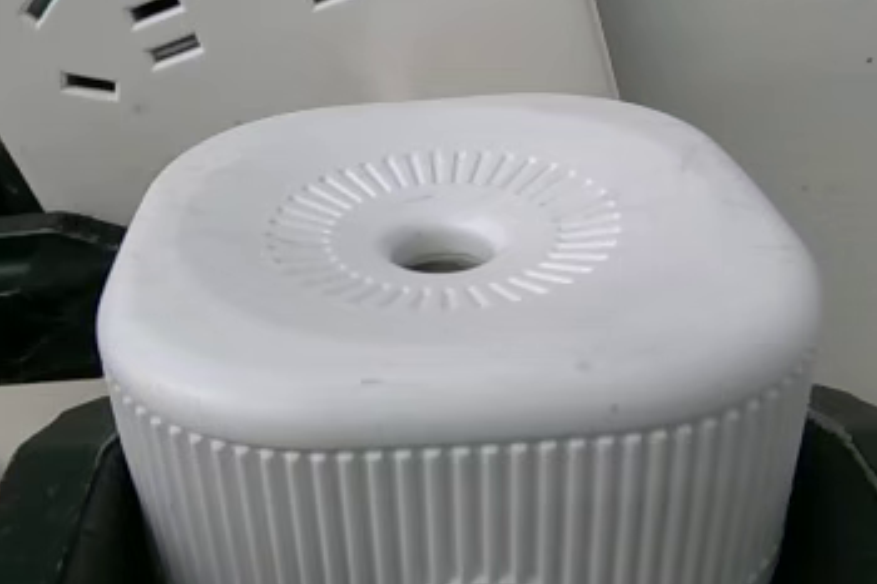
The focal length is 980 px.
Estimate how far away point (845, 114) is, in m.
0.159
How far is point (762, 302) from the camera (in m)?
0.068
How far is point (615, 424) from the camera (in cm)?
6.3
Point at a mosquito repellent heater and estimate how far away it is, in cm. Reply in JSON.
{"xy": [459, 442], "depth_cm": 6.3}
